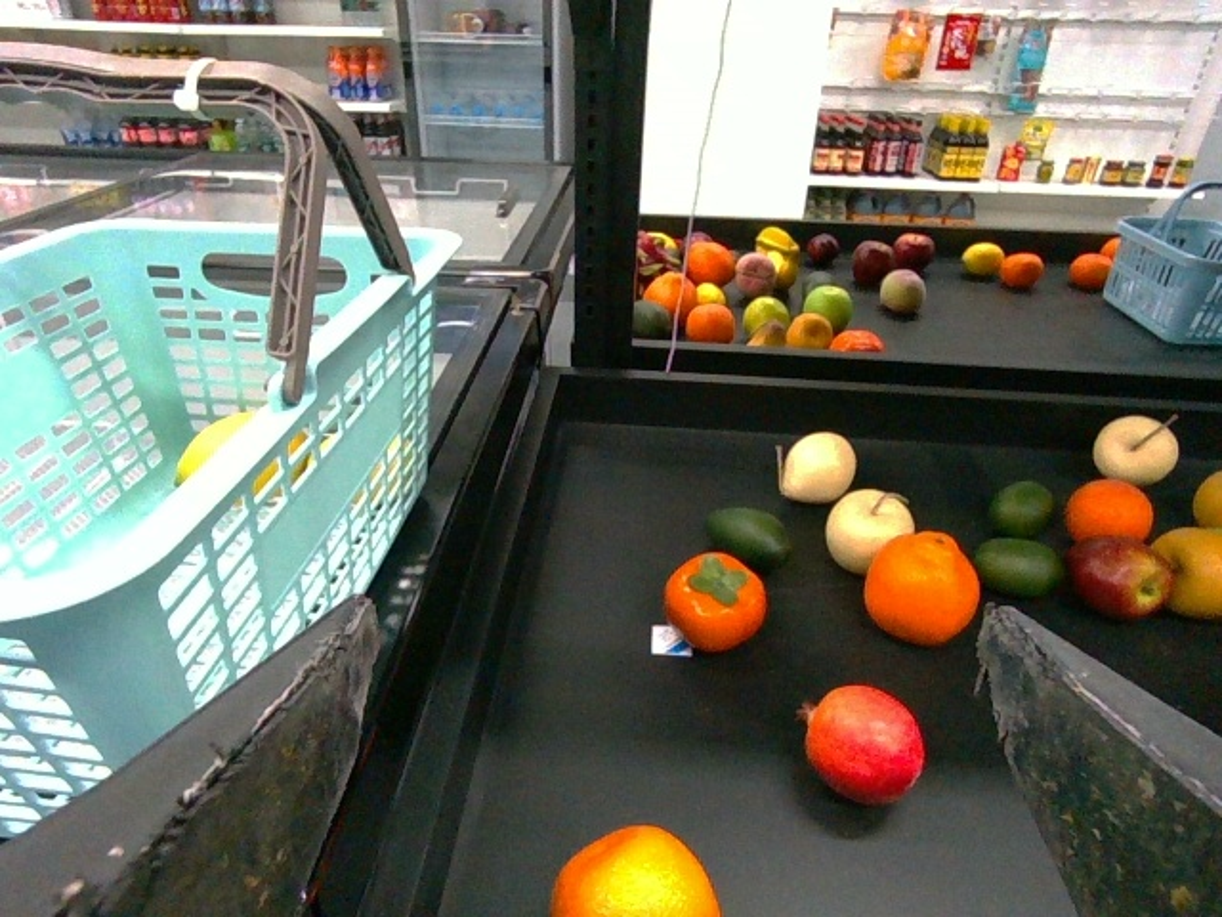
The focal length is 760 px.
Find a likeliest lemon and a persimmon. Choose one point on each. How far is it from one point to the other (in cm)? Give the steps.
Likeliest lemon: pixel (980, 256), depth ≈ 163.1 cm
Persimmon: pixel (713, 600), depth ≈ 63.5 cm
Difference in the image plane ≈ 90.9 cm
Depth difference = 163.1 - 63.5 = 99.6 cm
Straight-line distance = √(difference in the image plane² + depth difference²) = √(90.9² + 99.6²) = 134.8 cm
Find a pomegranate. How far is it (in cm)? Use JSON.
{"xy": [863, 744], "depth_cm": 51.0}
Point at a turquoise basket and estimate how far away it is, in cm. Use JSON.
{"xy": [170, 438], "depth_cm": 57.6}
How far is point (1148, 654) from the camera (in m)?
0.67
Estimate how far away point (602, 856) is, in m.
0.42
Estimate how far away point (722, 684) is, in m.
0.62
